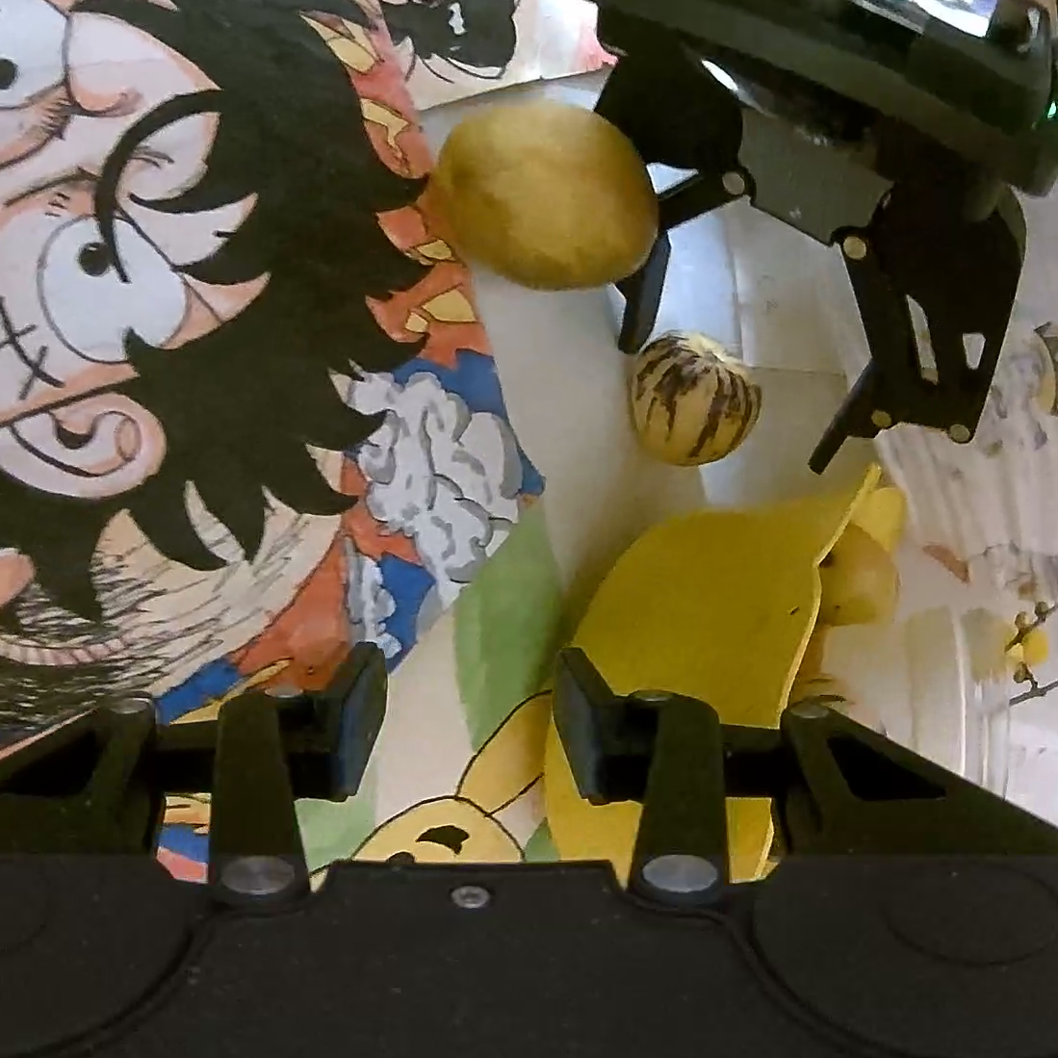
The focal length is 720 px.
Query: Does a band rising from the image's bottom edge touch the round yellow fruit at (539, 193) before it touches the greenish-yellow fruit at (694, 401)?
Result: no
Query: If the greenish-yellow fruit at (694, 401) gets picked up only if it is not closer to the camera than the round yellow fruit at (539, 193), does the greenish-yellow fruit at (694, 401) get picked up?
Result: yes
Query: Does reaching the round yellow fruit at (539, 193) with the camera take a longer move than reaching the greenish-yellow fruit at (694, 401)?
Result: no
